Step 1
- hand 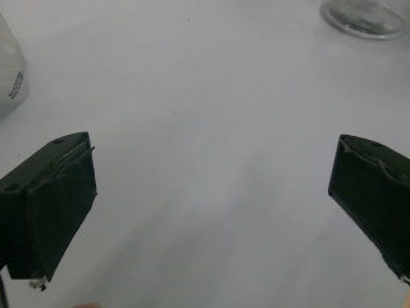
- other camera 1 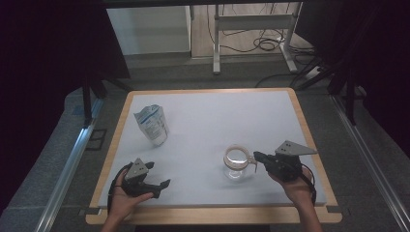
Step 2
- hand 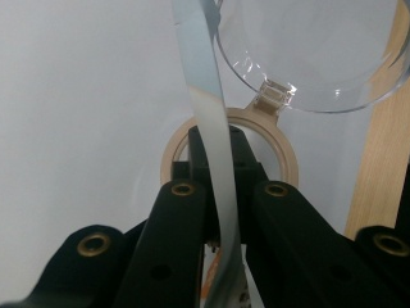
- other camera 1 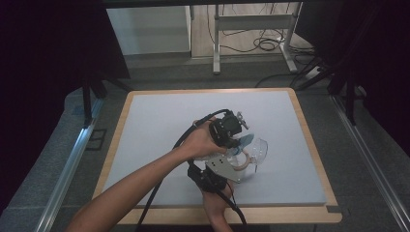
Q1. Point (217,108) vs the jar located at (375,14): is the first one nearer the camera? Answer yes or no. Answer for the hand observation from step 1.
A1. Yes

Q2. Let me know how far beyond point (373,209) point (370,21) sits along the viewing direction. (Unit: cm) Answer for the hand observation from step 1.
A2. Approximately 15.5 cm

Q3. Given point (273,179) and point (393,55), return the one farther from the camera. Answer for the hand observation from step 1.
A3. Point (393,55)

